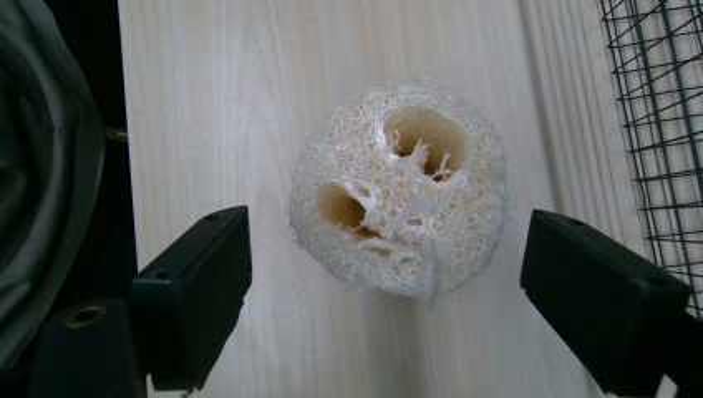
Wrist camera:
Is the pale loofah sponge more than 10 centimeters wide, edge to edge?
Nope

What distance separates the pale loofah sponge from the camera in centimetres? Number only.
10

